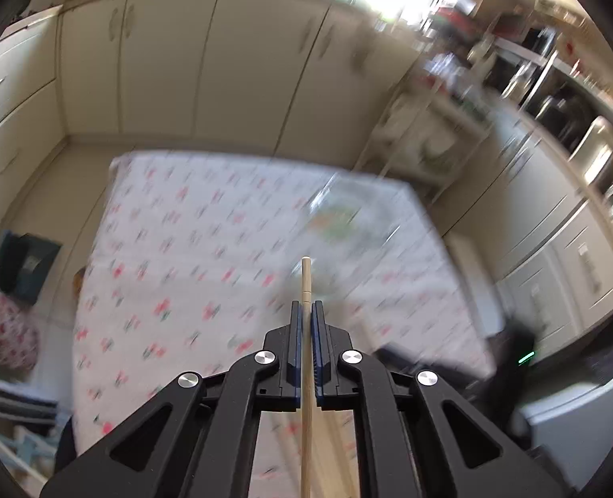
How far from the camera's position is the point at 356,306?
10.90 inches

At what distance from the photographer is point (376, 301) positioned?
0.290 meters

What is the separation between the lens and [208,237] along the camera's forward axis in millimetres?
263

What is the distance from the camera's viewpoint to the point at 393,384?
0.215 ft

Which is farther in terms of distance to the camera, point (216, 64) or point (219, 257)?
point (216, 64)

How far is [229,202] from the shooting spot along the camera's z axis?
303mm

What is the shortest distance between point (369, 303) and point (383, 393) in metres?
0.235

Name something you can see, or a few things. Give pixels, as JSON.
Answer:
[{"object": "plastic bag", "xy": [8, 334]}, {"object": "wooden chopstick", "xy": [305, 277]}]

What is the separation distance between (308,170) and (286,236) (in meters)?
0.151

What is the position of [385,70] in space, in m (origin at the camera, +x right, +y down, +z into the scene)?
(0.264, -0.585, 0.623)

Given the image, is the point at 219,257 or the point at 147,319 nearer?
the point at 147,319

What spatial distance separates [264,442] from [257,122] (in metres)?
1.007

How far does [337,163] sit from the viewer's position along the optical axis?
3.532ft

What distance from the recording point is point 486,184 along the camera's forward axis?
0.775 metres

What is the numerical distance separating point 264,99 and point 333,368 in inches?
38.06

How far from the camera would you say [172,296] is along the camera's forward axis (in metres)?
0.208

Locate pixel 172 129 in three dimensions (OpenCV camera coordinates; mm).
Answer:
(-570, -507, 845)

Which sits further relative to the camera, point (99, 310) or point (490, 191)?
point (490, 191)
